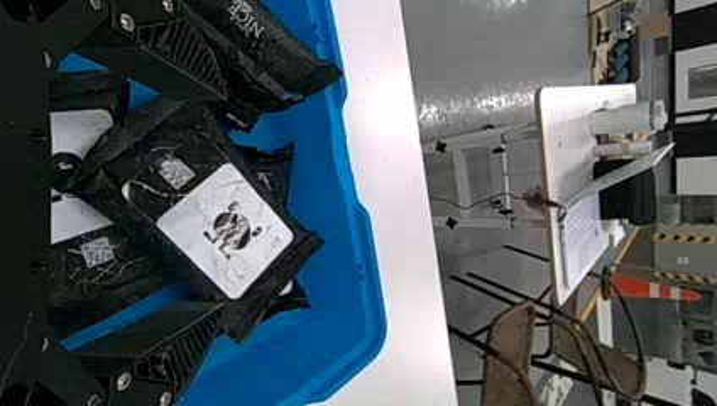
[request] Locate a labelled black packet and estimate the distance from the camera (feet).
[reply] (229, 229), 0.7 feet
